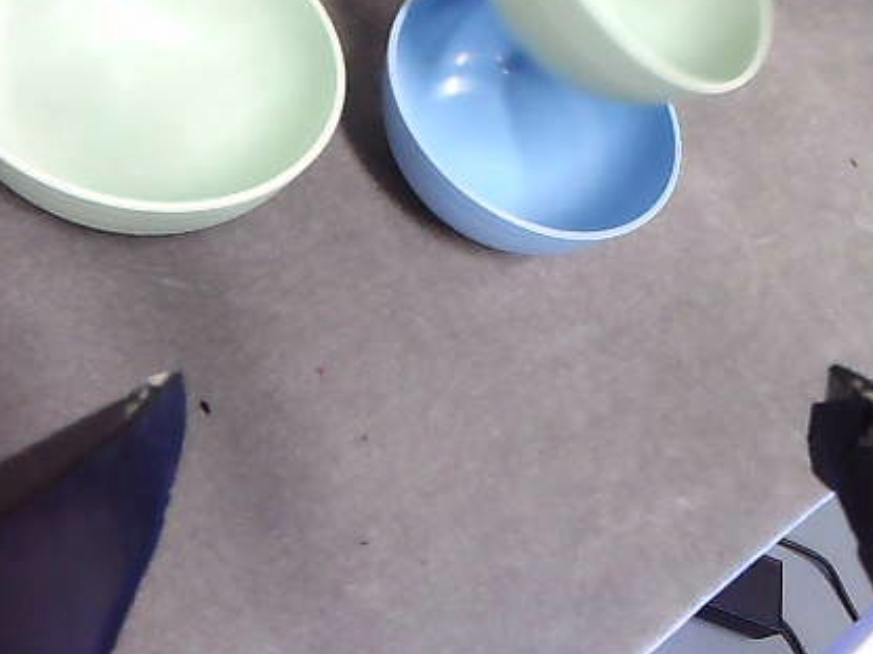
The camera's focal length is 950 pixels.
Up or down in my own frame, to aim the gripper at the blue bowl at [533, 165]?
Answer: down
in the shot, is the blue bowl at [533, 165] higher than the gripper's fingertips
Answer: Yes.
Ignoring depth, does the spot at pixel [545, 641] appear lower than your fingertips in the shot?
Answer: Yes.
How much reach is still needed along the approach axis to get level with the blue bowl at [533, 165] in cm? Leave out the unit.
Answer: 29.9
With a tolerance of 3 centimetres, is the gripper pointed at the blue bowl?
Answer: No.
